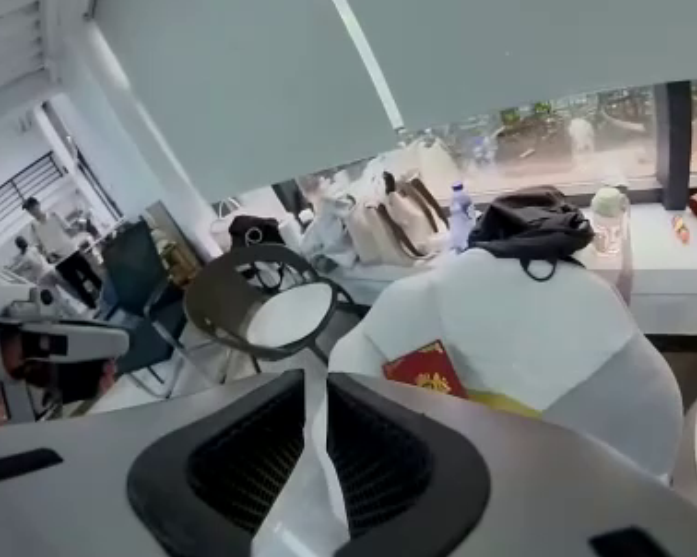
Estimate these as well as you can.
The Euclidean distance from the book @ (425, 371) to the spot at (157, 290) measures 1.27 m.
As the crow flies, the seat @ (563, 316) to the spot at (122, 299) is 2.02 m.
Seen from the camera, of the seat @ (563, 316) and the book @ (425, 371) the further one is the book.
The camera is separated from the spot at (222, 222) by 1.61 m.
